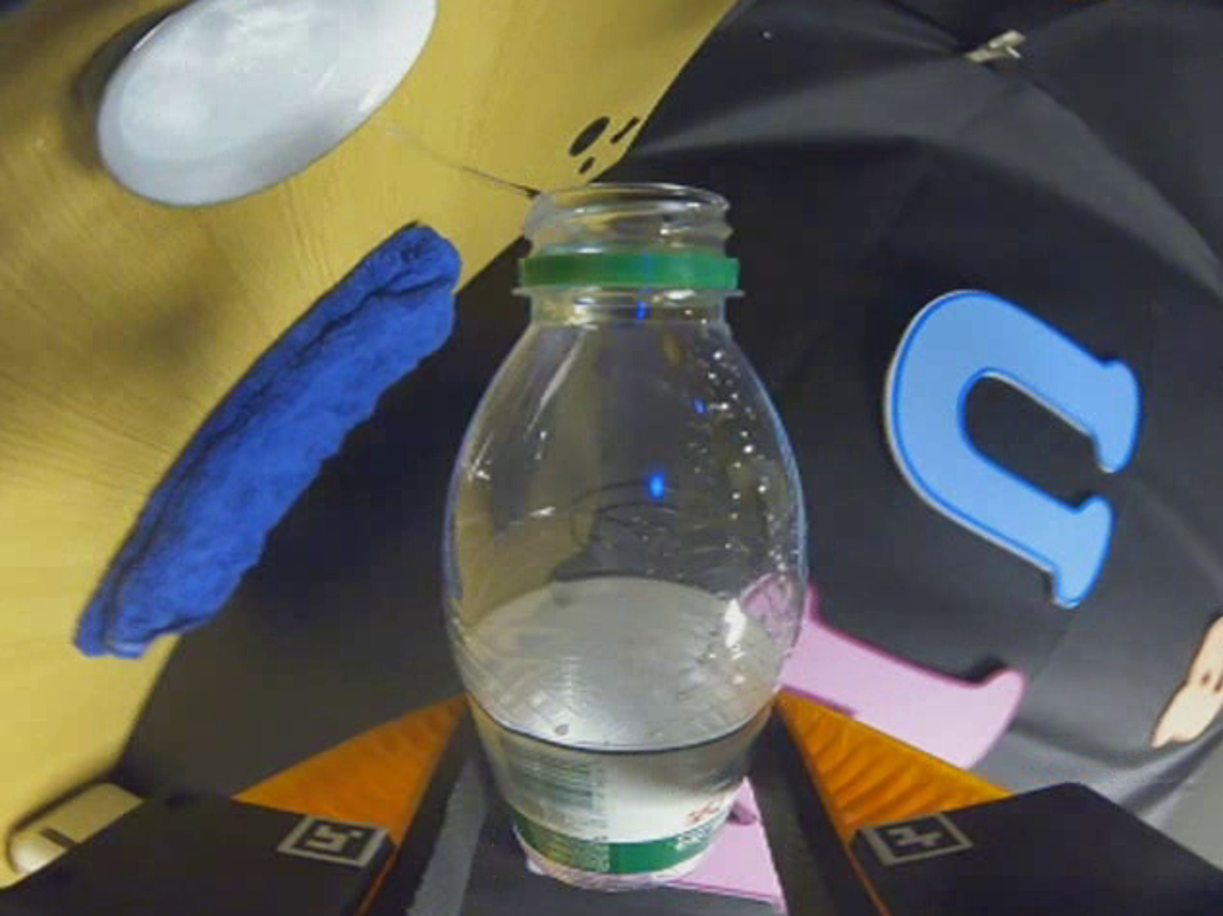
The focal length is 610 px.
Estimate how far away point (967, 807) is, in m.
0.071
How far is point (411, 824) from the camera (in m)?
0.080
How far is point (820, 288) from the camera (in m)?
0.479
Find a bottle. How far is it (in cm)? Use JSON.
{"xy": [622, 504], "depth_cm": 8.5}
